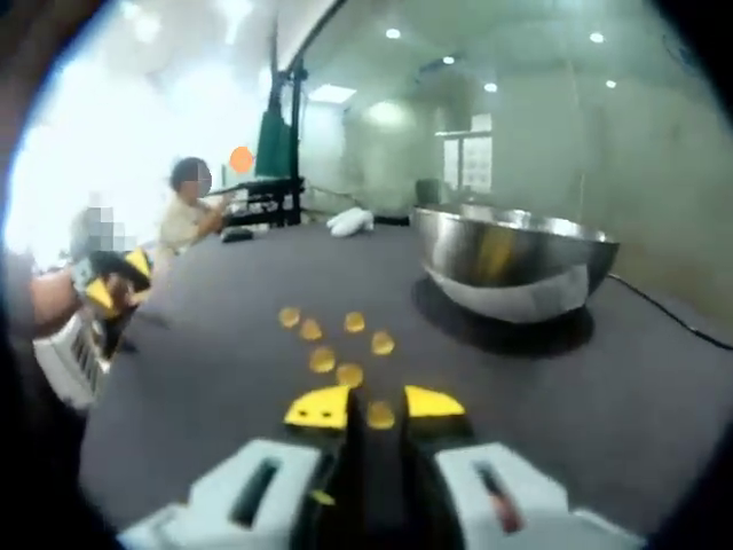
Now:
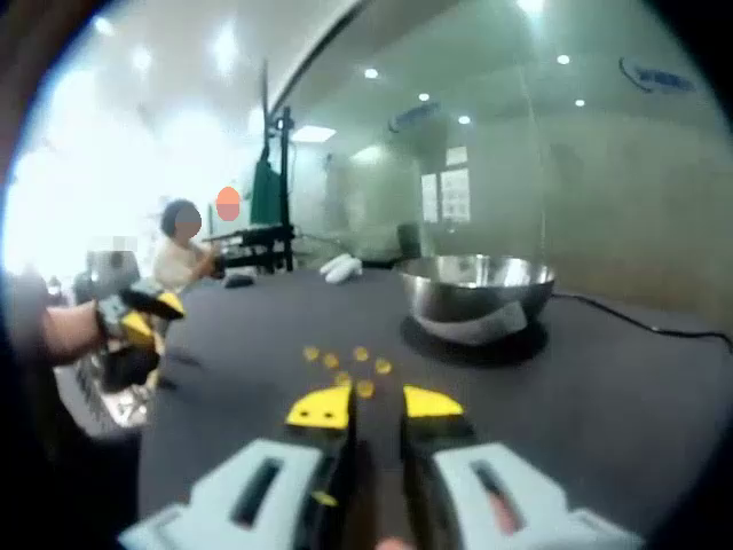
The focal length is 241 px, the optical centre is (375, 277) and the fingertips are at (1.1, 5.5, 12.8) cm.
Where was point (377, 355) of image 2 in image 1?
[376, 328]
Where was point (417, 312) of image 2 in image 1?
[439, 271]
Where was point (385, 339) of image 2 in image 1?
[391, 307]
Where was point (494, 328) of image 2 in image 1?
[545, 301]
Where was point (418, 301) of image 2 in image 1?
[441, 256]
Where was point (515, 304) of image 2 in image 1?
[579, 268]
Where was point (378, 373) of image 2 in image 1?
[376, 353]
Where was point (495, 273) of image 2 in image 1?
[541, 228]
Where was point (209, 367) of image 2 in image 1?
[181, 330]
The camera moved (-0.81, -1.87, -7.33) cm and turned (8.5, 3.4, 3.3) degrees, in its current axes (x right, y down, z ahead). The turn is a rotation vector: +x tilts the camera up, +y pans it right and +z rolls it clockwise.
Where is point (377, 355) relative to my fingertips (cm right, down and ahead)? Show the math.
Same point in image 1: (376, 328)
Lens distortion: too large to triangulate
Depth by eye ≈ 26.3 cm
Right of the camera ≈ 0.2 cm
Down from the camera ≈ 8.9 cm
From the fingertips = (right, down, depth) − fingertips = (0.2, 8.9, 26.3) − (1.1, 5.5, 12.8) = (-0.9, 3.4, 13.5) cm
Between the fingers? no
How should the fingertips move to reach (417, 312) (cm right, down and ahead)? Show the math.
Same point in image 1: (439, 271)
Lens distortion: small
With the camera's turn undone = (439, 271) rotated by (-8.5, -3.4, -3.3) degrees = (425, 303)
Disparity in y = 303 − 312 = -9 px, too small to triangulate
Depth by eye ≈ 25.4 cm
Right of the camera = (x − centre x) × depth / focal length = (417 − 375) × 25.4 / 241 = 4.4 cm
Down from the camera = (y − centre y) × depth / focal length = (312 − 277) × 25.4 / 241 = 3.7 cm
From the fingertips = (right, down, depth) − fingertips = (4.4, 3.7, 25.4) − (1.1, 5.5, 12.8) = (3.3, -1.8, 12.6) cm
Between the fingers? no
